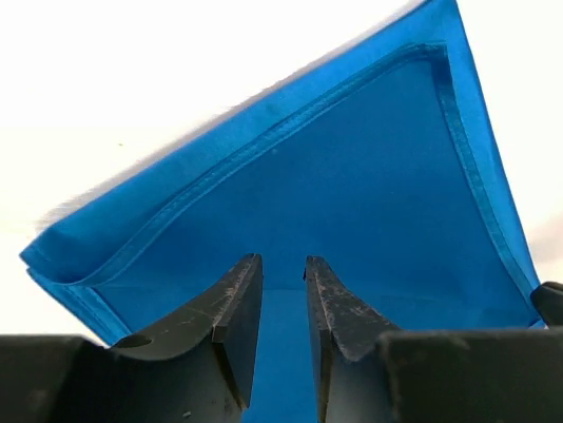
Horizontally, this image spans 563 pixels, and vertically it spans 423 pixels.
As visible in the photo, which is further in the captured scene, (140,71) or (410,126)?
(410,126)

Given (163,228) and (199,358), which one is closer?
(199,358)

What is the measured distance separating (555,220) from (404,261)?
13.7 centimetres

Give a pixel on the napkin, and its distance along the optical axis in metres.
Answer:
[360,191], 0.233 metres

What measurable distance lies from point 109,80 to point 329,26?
107 mm

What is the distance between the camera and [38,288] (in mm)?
192

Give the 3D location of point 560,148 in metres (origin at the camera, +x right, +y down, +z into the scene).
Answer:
(0.197, -0.045, 0.281)

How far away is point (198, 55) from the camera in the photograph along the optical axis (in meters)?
0.19

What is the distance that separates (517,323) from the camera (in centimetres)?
29.9

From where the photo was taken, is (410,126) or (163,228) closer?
(163,228)

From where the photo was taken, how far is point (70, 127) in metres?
0.18

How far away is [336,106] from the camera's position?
21.5cm

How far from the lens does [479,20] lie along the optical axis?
23.2 cm

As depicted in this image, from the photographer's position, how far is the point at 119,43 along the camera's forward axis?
0.18 m

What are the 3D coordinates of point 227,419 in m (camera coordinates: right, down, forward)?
(-0.011, 0.042, 0.082)

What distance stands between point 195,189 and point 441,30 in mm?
150

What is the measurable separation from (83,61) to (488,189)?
0.774ft

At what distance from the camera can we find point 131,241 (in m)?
0.20
